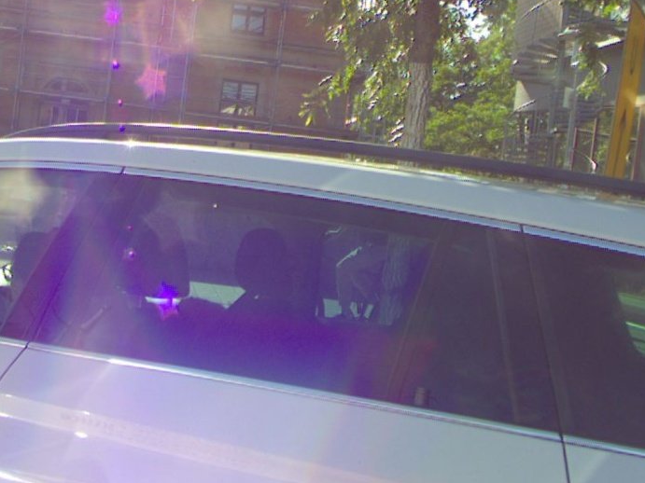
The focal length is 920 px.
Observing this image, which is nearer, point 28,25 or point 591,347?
point 591,347

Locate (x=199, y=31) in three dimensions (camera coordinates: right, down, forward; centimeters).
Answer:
(-442, -727, 3273)

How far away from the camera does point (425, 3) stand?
194 inches

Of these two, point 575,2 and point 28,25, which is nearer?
point 575,2

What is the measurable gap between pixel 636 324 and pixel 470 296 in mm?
291

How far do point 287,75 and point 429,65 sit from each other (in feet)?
95.0

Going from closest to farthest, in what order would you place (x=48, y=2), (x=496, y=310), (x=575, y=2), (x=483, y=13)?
(x=496, y=310)
(x=575, y=2)
(x=483, y=13)
(x=48, y=2)

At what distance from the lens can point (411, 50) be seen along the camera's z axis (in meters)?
4.87

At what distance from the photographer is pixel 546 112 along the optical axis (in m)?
38.1

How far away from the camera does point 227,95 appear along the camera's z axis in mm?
38205

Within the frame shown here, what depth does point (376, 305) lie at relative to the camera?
1.86m

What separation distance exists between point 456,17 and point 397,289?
402 centimetres

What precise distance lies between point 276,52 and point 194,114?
3.83 m

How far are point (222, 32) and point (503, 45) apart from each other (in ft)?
92.2

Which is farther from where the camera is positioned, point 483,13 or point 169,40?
point 169,40

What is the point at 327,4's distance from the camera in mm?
5091

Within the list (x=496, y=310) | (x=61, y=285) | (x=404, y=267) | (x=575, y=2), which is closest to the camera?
(x=496, y=310)

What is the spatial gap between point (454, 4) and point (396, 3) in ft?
1.98

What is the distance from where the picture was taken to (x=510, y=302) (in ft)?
5.62

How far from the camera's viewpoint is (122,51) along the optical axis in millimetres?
31501

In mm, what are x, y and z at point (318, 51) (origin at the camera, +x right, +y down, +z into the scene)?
(-198, -6529, 33315)

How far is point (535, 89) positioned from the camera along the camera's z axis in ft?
130

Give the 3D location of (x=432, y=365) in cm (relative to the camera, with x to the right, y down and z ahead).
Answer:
(35, 39, 322)
